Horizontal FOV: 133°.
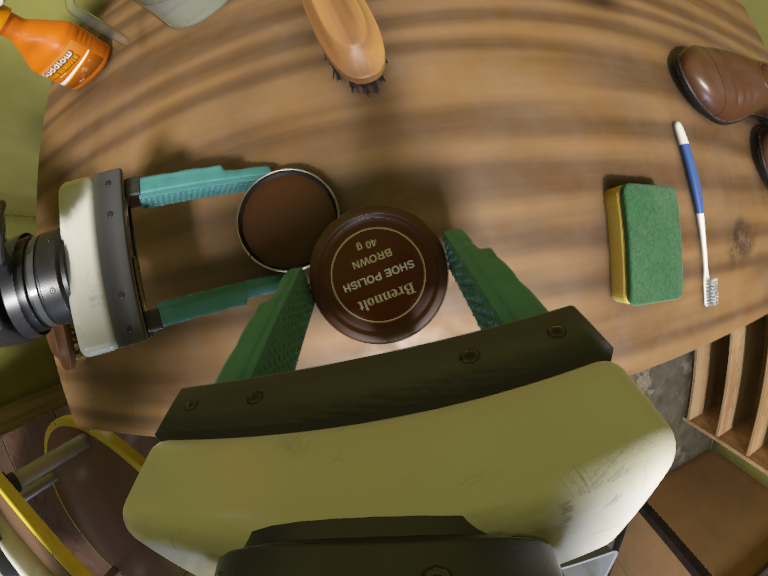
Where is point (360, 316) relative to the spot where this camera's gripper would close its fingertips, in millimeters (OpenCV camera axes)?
(-9, 27, 0)

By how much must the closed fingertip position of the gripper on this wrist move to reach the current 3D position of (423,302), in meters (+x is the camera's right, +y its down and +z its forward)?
(0.026, 0.019, -0.002)

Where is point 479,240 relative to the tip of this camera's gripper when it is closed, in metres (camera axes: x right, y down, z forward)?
(0.075, -0.024, 0.053)

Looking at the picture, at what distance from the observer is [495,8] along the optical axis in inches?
8.55

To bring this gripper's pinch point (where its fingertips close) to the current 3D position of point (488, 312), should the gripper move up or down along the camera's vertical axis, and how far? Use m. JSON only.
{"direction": "down", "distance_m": 0.020}

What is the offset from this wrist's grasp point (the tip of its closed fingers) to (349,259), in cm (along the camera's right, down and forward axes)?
(-1.5, -0.5, -0.2)

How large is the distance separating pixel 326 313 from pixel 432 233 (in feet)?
0.243

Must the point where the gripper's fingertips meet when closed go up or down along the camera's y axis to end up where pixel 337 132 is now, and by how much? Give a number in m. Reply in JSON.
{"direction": "up", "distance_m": 0.110}

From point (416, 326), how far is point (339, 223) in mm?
71

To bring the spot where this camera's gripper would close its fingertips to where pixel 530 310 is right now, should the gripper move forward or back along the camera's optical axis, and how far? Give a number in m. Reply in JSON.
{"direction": "back", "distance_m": 0.092}

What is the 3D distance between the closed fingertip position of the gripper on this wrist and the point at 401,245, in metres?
0.019

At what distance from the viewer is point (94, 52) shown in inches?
8.35

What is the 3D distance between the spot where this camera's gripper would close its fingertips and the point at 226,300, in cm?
10.2

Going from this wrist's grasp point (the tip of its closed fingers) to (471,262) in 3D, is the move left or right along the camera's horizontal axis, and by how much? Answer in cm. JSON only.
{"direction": "right", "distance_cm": 4.1}

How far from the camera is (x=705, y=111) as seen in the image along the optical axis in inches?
7.72

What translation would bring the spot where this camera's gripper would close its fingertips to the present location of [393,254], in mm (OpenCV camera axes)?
(9, -7, -4)

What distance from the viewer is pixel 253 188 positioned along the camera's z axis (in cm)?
21.4

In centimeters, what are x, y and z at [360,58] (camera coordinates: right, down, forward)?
(-1.7, -16.3, 19.6)

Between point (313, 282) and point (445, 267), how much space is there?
74mm

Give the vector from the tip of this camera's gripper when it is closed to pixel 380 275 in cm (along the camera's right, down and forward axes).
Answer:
(0.2, 0.4, -0.2)
